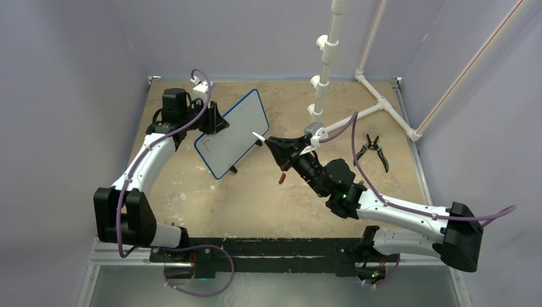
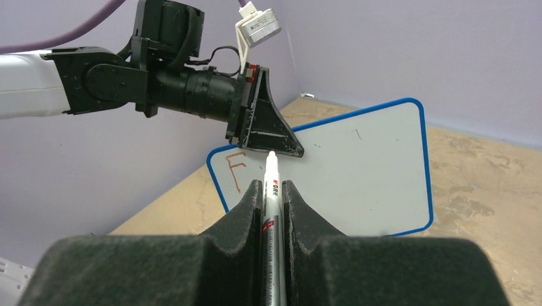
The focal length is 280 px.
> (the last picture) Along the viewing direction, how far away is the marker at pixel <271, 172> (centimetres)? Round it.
16 centimetres
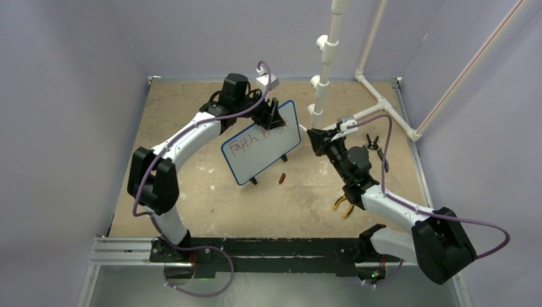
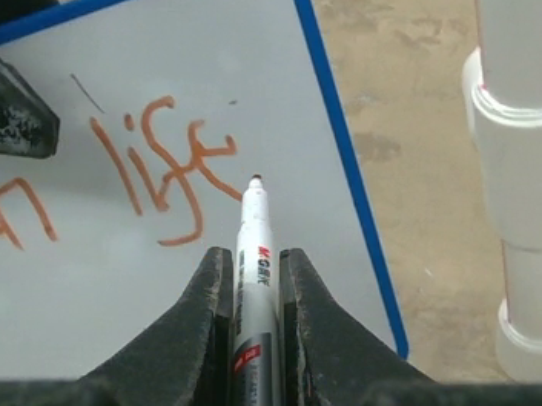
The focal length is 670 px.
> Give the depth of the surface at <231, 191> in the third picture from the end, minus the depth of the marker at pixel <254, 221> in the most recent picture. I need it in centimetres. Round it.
22 centimetres
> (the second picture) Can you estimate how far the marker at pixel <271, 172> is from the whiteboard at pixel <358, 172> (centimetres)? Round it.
25 centimetres
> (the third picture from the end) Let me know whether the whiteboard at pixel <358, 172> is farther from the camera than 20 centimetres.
yes
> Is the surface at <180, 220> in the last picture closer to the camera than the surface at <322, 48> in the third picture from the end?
yes
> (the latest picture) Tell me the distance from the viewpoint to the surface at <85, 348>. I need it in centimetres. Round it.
31 centimetres
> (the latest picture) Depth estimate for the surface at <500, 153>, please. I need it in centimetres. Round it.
20 centimetres
